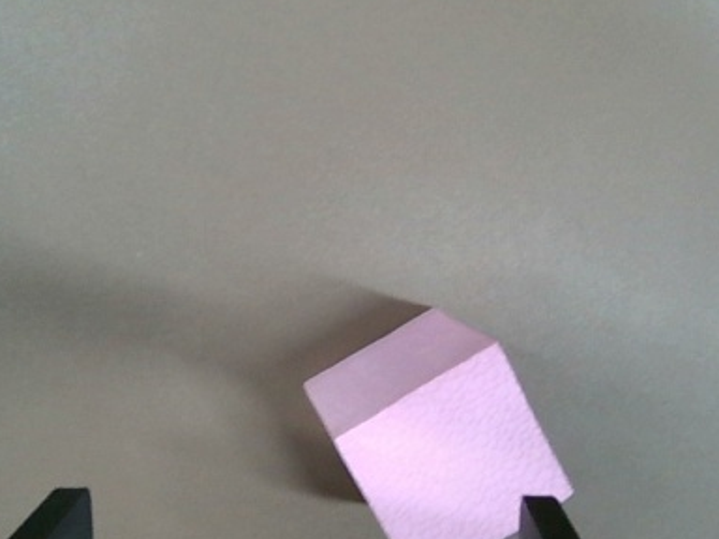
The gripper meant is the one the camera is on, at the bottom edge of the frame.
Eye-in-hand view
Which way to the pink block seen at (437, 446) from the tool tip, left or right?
right

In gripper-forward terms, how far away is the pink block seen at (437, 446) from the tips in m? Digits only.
0.062

